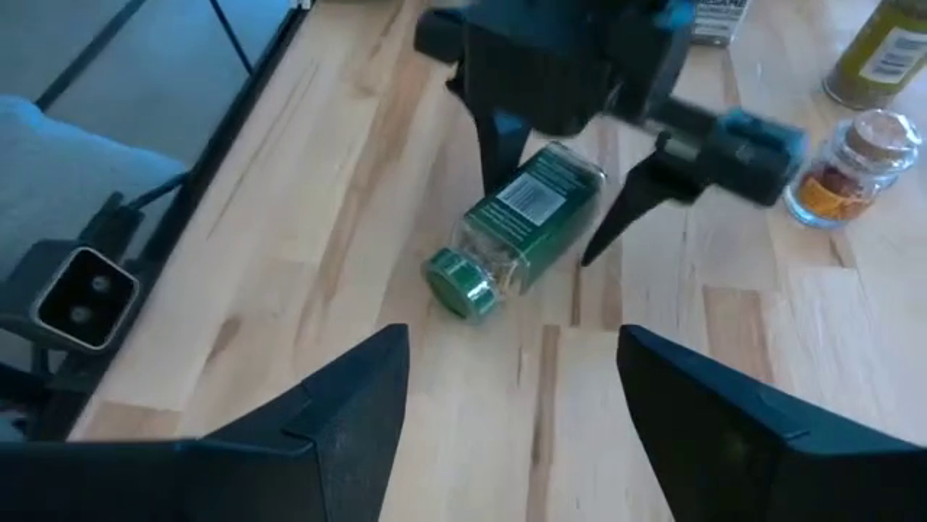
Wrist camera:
In the end effector frame, what up/down move lines me up with the spice jar at (866, 152)? Reply in plain English.

A correction of 2.4 cm up.

what's the forward distance to the spice jar at (866, 152) from the fingertips along the approach axis
Reply in plain English.

The spice jar at (866, 152): 15.0 cm.

Is the spice jar at (866, 152) on the gripper's right or left side? Reply in plain English.

I'm going with right.

